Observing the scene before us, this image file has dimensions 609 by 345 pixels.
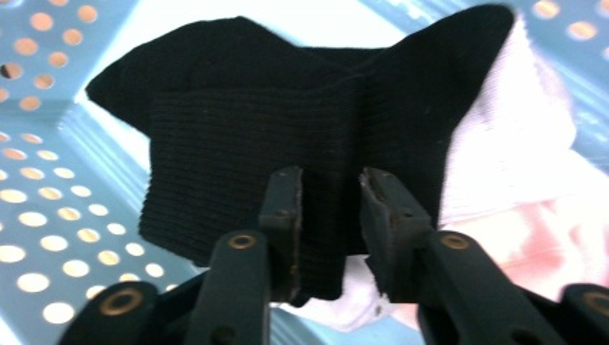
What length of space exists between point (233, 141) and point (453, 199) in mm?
88

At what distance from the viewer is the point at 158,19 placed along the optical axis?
0.589 ft

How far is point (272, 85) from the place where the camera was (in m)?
0.115

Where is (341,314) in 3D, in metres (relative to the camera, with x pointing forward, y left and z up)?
(0.137, -0.016, -0.062)

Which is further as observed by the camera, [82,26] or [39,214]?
[82,26]

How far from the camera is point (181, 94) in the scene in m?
0.137

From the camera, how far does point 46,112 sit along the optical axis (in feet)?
0.597

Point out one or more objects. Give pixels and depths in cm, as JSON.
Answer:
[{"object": "black sock", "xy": [287, 130], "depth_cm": 10.9}]

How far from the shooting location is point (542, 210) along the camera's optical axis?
4.81 inches

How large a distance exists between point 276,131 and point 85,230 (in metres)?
0.106

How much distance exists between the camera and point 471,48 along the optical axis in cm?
10.6

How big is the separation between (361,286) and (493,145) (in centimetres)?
7.6

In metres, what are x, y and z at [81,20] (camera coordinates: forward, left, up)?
(0.165, 0.119, 0.081)

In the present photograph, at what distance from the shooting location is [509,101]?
0.113 metres

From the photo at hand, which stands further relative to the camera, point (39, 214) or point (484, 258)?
point (39, 214)

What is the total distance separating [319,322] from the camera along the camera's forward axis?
0.144m

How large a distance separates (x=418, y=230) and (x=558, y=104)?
9.8 cm

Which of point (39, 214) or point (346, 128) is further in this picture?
point (39, 214)
